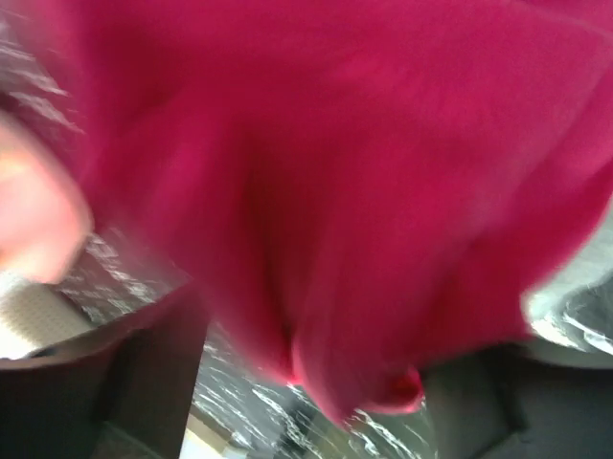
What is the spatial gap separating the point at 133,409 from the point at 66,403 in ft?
0.09

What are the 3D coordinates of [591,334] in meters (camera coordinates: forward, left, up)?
(0.218, -0.165, -0.059)

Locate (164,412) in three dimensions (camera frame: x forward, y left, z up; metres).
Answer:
(0.102, 0.040, -0.049)

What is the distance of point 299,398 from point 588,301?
1.239 ft

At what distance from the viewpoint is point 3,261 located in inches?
23.88

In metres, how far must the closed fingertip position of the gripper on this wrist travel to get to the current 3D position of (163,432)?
0.07

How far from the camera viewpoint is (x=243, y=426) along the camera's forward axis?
71.7 centimetres

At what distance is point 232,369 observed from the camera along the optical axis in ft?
1.78

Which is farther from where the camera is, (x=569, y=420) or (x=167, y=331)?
(x=167, y=331)

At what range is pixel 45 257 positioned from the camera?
53.3 cm

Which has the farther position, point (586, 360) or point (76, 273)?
point (76, 273)

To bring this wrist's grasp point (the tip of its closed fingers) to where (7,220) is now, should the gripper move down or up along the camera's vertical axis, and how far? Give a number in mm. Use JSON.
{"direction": "up", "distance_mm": 37}

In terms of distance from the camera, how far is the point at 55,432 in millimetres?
62

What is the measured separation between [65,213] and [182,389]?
36.9cm

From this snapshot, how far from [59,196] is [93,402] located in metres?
0.38

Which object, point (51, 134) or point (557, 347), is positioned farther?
point (51, 134)

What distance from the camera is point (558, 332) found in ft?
0.75

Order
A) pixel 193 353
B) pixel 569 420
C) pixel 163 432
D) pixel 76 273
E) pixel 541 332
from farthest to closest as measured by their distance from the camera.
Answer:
pixel 76 273
pixel 541 332
pixel 193 353
pixel 163 432
pixel 569 420

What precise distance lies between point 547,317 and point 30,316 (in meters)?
0.79

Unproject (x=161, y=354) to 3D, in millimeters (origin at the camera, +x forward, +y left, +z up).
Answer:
(100, 40, -33)

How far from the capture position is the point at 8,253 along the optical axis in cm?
59.7

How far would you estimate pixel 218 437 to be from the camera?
0.89 m

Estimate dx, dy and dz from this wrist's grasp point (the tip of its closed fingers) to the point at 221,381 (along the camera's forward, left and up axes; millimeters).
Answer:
(454, 141, -219)

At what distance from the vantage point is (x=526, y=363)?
0.07m

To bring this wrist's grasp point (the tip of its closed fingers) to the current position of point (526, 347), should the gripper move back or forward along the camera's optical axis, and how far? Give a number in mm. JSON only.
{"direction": "back", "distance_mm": 70}

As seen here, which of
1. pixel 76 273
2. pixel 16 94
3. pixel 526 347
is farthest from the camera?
pixel 76 273
